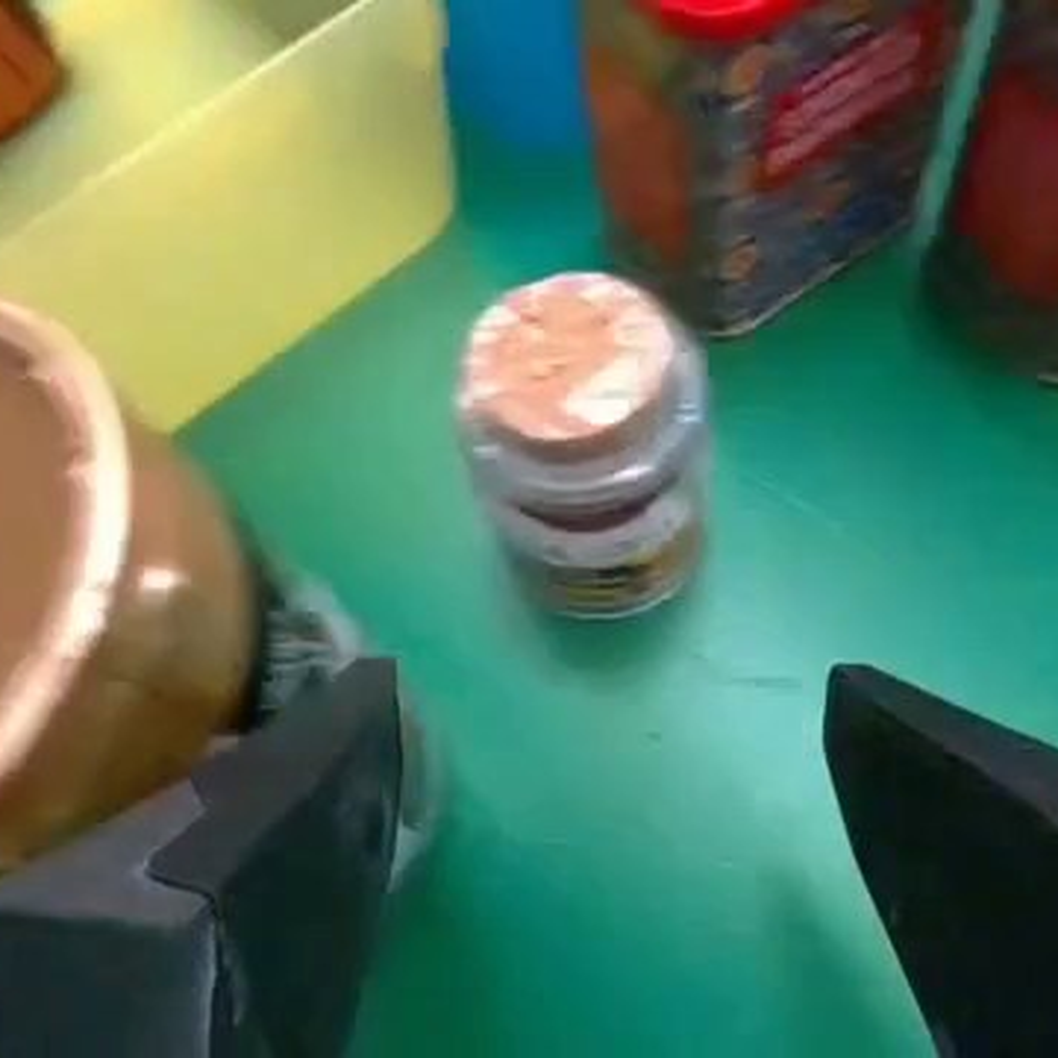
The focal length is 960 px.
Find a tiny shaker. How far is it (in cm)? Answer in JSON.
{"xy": [583, 442], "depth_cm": 13.1}
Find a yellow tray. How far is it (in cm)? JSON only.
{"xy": [257, 177], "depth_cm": 17.5}
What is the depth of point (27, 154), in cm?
25.4
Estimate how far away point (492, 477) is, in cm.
14.4
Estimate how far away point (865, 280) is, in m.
0.204
